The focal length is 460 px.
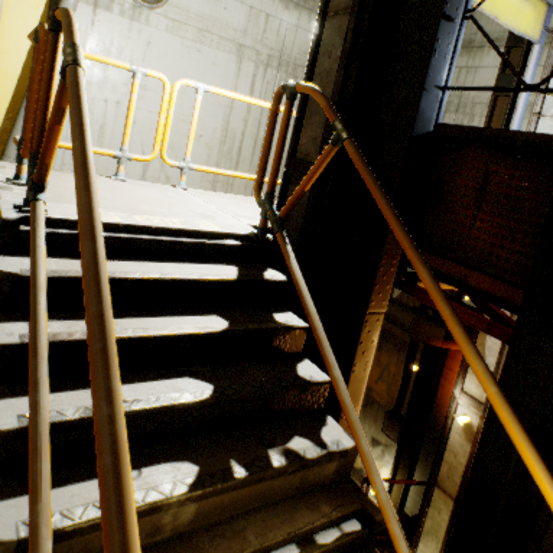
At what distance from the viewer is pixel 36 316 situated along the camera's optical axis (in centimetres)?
256

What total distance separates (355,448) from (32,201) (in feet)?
8.49

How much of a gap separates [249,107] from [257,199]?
22.8 ft

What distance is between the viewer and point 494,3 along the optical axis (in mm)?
4665

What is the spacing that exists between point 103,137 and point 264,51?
3.99 meters

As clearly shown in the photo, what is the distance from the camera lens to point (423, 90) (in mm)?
3449

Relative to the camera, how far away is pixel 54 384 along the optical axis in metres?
2.74

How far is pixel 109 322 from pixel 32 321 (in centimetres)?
125

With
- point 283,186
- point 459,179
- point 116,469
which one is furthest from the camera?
point 283,186

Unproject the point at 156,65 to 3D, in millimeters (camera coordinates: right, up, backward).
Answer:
(-2366, 4231, -8904)

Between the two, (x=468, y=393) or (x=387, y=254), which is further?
(x=468, y=393)

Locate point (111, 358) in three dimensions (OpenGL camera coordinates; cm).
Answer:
(-48, -23, -147)

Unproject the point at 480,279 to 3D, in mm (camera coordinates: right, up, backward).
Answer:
(1609, -5, -3548)

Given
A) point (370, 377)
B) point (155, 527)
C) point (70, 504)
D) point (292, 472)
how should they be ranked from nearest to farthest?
point (70, 504)
point (155, 527)
point (292, 472)
point (370, 377)

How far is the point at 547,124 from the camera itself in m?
6.09

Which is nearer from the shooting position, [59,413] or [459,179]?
[59,413]

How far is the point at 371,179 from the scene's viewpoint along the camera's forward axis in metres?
2.87

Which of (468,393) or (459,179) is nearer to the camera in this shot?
(459,179)

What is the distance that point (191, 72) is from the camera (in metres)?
9.28

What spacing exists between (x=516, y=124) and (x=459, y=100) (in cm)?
535

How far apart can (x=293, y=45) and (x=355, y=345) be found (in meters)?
8.57

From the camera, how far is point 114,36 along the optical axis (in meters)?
8.36

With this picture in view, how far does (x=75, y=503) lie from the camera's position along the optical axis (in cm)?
235
